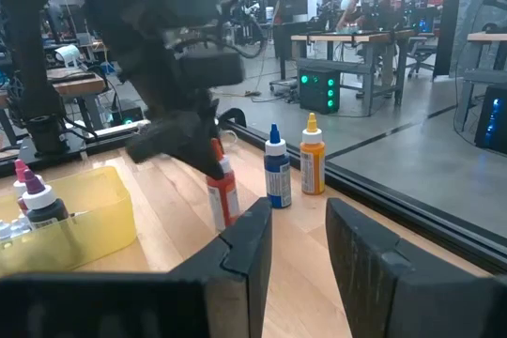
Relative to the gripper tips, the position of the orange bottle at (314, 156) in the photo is higher.
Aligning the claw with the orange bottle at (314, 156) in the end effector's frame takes 0.06 m to the right and 0.08 m down.
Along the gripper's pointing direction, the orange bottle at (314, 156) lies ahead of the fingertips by 0.32 m.
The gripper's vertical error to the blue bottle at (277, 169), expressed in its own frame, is 0.09 m down.
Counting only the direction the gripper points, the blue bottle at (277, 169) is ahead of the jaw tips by 0.28 m.
